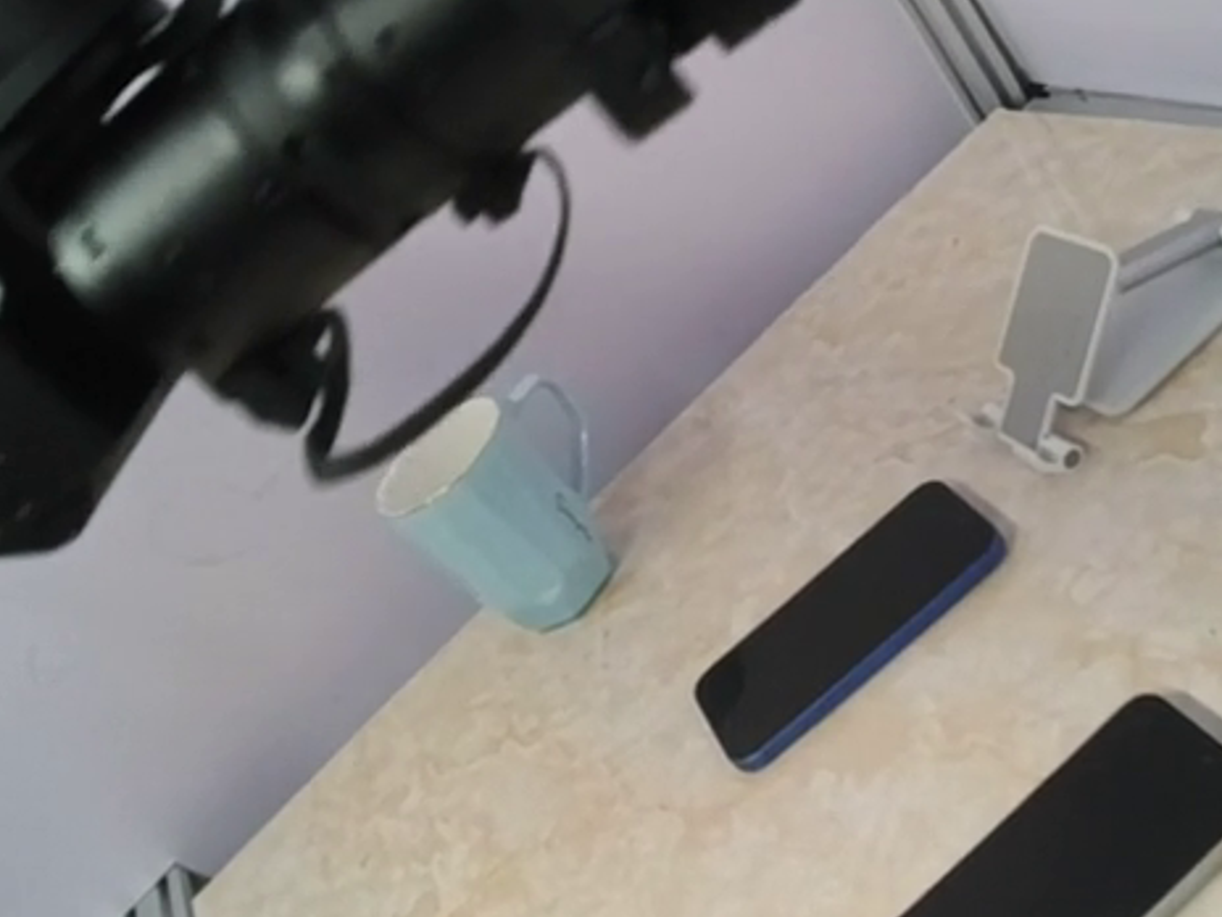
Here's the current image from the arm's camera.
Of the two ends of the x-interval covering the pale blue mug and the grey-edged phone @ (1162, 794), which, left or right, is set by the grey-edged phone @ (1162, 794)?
right

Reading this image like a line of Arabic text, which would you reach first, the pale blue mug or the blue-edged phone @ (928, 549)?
the blue-edged phone

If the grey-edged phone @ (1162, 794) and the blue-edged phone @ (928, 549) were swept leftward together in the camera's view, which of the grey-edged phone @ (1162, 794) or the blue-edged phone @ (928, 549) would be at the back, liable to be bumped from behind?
the grey-edged phone

